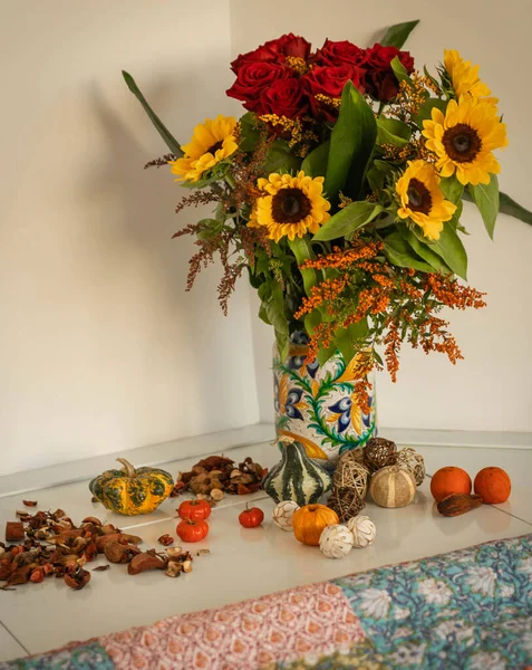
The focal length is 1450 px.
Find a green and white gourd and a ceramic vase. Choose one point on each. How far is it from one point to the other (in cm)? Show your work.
Green and white gourd: pixel (297, 477), depth ≈ 179.2 cm
Ceramic vase: pixel (320, 402), depth ≈ 186.9 cm
Difference in the image plane ≈ 9.4 cm
Depth difference = 186.9 - 179.2 = 7.7 cm
Straight-line distance = sqrt(difference in the image plane^2 + depth difference^2) = sqrt(9.4^2 + 7.7^2) = 12.2 cm
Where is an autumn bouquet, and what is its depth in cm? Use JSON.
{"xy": [345, 192], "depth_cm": 179.9}
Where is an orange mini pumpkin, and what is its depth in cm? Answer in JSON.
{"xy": [312, 523], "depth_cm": 171.6}
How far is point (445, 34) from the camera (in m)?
1.976
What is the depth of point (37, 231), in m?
1.974
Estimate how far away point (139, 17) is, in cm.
203.0
